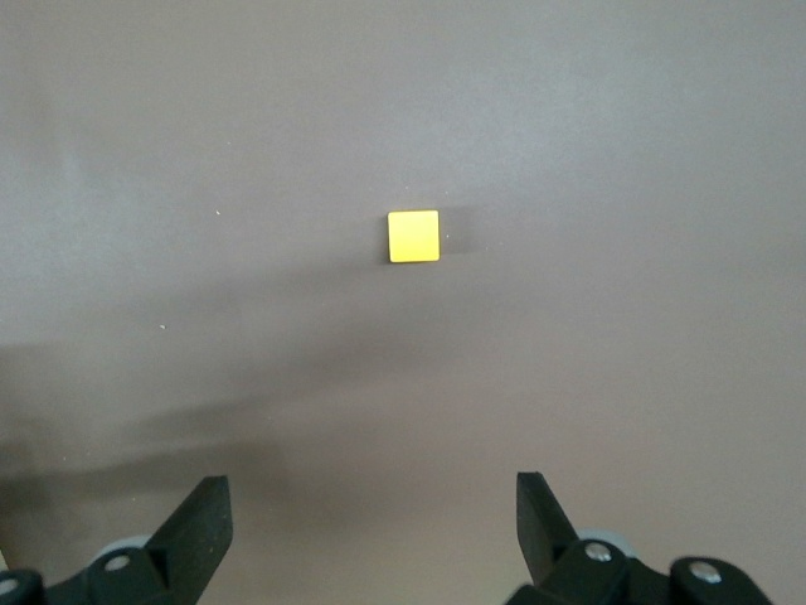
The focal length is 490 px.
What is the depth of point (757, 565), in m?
0.606
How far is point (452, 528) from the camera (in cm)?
61.6
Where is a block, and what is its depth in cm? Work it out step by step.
Pixel: (412, 227)
Edge pixels: (412, 210), (415, 262)
Span in pixels = √((415 - 412)² + (262 - 210)²) = 52 px
Real span ≈ 5.2 cm
Depth = focal length · real span / span in pixels = 490 · 5.2 / 52 = 49.0 cm
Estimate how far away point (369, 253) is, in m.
0.546
